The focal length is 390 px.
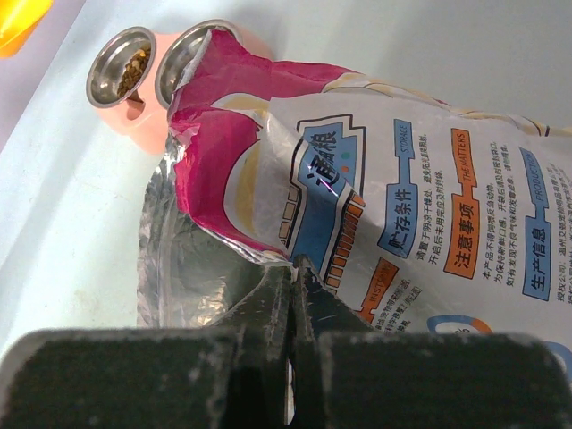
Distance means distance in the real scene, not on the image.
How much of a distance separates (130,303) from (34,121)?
0.463 metres

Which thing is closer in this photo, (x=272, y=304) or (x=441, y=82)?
(x=272, y=304)

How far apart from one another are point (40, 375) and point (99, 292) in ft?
1.762

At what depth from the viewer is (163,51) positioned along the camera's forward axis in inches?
20.56

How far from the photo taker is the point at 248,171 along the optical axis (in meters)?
0.136

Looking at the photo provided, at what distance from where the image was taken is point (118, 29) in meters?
0.689

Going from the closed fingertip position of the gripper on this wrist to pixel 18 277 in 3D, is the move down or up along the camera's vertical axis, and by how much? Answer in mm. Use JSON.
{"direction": "down", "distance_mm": 80}

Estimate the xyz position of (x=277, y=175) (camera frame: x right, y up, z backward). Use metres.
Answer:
(-0.003, 0.014, -0.135)

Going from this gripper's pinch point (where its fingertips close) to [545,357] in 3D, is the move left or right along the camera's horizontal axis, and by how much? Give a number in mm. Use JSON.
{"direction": "right", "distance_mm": 20}

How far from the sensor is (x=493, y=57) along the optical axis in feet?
1.220

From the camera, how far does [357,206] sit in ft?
0.441

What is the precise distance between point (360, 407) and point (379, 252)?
4.39 inches

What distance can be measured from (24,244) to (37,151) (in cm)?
17.3

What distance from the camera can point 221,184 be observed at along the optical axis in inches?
5.29

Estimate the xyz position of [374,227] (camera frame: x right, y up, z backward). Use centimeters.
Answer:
(3.1, -0.5, -13.6)

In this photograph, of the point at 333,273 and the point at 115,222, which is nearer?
the point at 333,273

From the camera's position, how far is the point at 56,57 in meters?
0.756

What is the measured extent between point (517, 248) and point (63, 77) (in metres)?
0.811

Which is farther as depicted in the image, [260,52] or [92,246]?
[92,246]

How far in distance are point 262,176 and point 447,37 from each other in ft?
1.197

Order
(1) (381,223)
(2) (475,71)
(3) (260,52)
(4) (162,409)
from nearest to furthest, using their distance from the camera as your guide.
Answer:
(4) (162,409) < (1) (381,223) < (2) (475,71) < (3) (260,52)

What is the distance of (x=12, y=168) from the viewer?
704mm

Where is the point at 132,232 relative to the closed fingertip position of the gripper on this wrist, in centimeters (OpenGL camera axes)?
(-20.7, -0.6, -36.9)

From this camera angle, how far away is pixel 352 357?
0.033 meters

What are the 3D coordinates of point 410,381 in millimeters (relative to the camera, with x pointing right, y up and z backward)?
(10, -14, -31)

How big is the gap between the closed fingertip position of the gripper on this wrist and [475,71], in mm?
334

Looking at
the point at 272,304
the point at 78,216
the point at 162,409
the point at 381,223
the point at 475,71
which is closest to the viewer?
the point at 162,409
